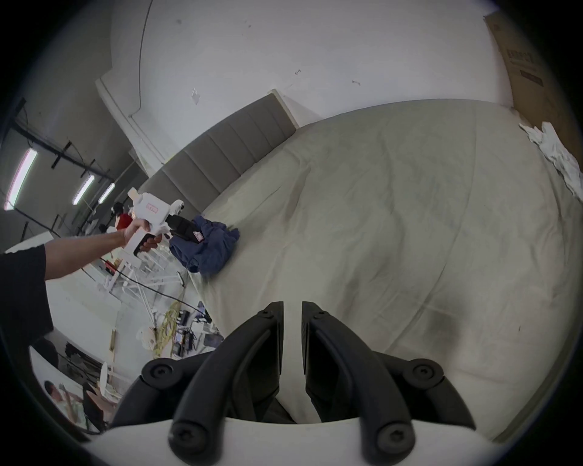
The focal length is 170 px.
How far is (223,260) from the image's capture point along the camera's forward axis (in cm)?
37.2

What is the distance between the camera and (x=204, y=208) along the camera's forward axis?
87.5cm

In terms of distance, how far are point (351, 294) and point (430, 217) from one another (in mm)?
157

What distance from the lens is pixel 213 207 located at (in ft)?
2.615

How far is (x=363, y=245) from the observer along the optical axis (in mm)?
227

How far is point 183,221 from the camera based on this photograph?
391mm

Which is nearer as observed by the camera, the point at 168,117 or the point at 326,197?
the point at 326,197

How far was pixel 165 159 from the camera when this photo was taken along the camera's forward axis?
3.503 meters

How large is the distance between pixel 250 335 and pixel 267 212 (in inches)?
15.21

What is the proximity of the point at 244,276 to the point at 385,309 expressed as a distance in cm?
24.5

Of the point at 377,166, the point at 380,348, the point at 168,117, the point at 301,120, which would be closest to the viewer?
the point at 380,348

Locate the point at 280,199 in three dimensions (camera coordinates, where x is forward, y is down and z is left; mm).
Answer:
(453, -91, 30)

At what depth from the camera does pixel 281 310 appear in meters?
0.097

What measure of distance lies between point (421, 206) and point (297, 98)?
1241 millimetres

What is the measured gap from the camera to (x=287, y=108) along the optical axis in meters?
1.113

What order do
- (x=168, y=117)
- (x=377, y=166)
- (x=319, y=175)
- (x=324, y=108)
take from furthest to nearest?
1. (x=168, y=117)
2. (x=324, y=108)
3. (x=319, y=175)
4. (x=377, y=166)

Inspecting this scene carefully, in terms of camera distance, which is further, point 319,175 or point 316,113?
point 316,113

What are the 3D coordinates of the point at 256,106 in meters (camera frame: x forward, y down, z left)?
(0.951, -0.861, 0.238)

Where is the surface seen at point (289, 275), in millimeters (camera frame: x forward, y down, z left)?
(261, 65, 3)

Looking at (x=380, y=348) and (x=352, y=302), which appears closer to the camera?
(x=380, y=348)

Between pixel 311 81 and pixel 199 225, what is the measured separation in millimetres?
1128

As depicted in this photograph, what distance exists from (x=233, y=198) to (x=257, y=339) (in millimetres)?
707

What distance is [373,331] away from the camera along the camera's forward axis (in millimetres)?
149
